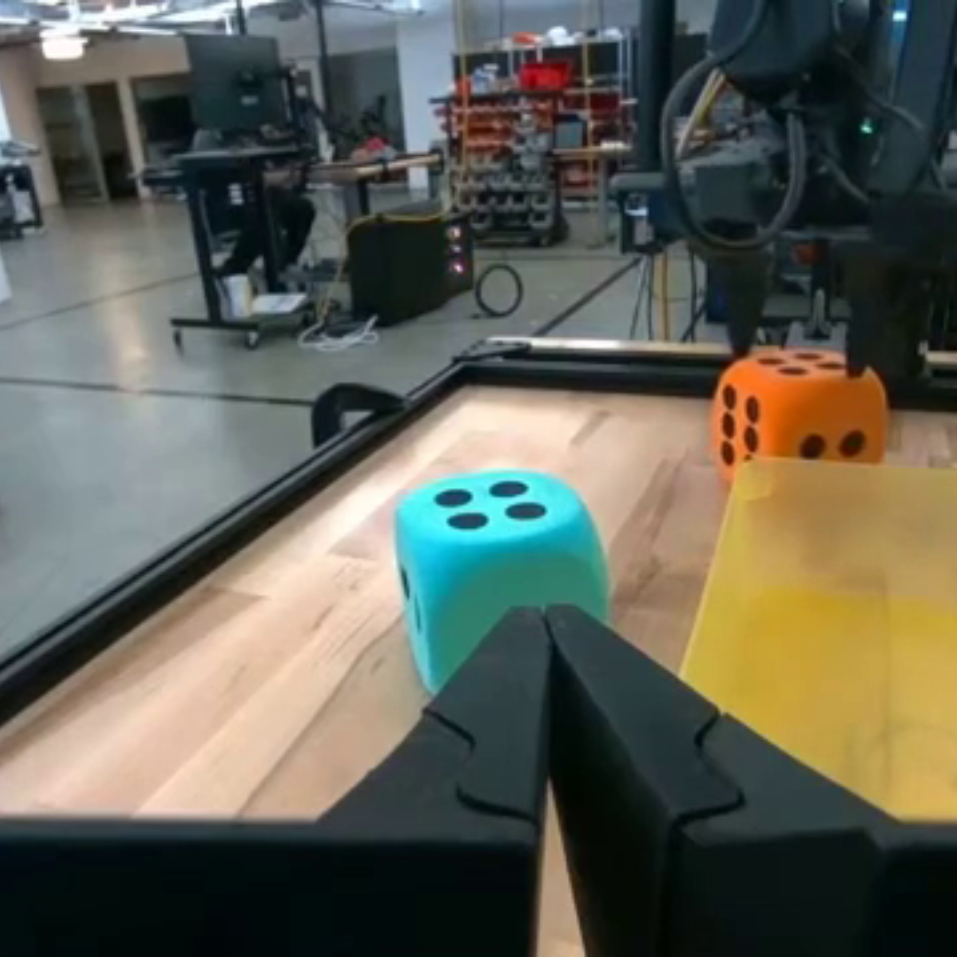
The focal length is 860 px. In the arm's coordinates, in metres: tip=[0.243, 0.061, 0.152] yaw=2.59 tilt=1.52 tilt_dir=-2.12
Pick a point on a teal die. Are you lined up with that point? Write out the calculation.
Teal die: pixel (498, 546)
Spot straight below the gripper: below the picture
Error right in the picture ≈ -0.005 m
Error up in the picture ≈ 0.216 m
Picture right, in the arm's axes = (cos(yaw), sin(yaw)) = (cos(2.59), sin(2.59)) = (-0.852, 0.524)
Picture up, in the arm's axes = (-sin(yaw), cos(yaw)) = (-0.524, -0.852)
Move = error right * picture right + error up * picture up = -0.005 * (-0.852, 0.524) + 0.216 * (-0.524, -0.852) = (-0.109, -0.187) m
Target = tip + move = (0.243, 0.061) + (-0.109, -0.187) = (0.134, -0.126) m
Length of the move = sqrt((-0.109)^2 + (-0.187)^2) = 0.216 m
Lined up (within 0.02 m)? 0.216 >= 0.02, so no
